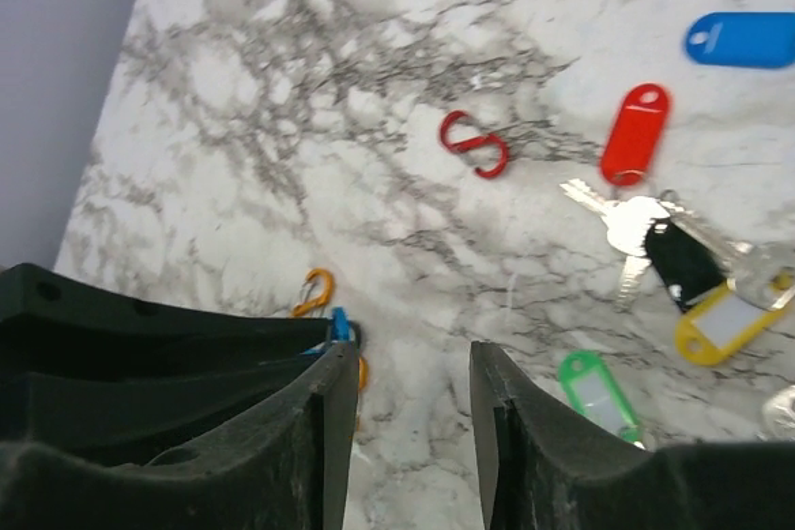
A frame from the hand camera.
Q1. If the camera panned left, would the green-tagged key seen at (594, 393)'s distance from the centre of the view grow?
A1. yes

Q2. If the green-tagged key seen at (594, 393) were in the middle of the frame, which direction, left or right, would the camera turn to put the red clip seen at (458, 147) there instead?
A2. left

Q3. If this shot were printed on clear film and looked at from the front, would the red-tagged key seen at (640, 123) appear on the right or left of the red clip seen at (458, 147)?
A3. right

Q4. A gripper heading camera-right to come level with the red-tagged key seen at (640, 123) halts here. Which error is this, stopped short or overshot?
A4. stopped short

